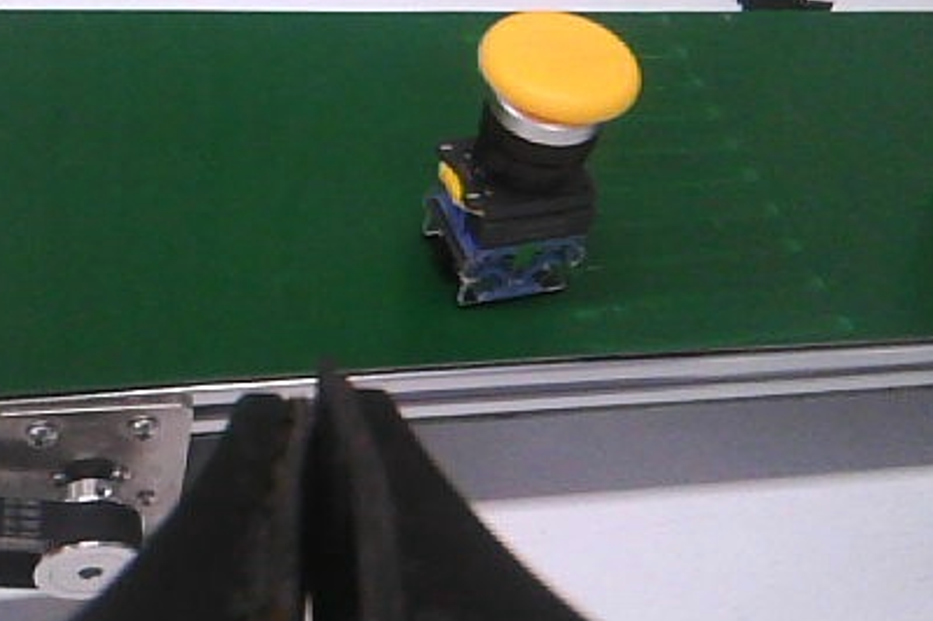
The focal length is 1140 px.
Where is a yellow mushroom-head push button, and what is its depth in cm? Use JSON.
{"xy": [511, 206], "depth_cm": 28.8}
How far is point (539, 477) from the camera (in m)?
0.36
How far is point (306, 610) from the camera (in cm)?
10.3
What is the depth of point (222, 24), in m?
0.38
